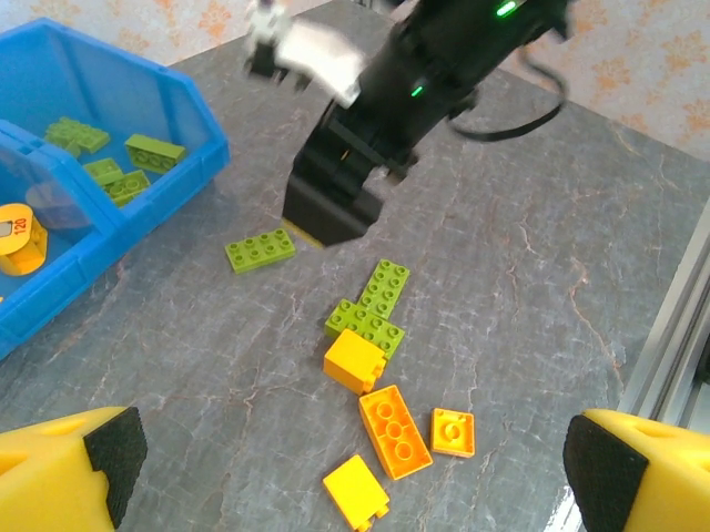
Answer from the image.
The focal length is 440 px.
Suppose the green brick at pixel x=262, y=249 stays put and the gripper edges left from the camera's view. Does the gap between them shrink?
Yes.
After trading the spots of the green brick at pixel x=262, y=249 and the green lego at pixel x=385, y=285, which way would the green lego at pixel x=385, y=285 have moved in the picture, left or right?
Left.
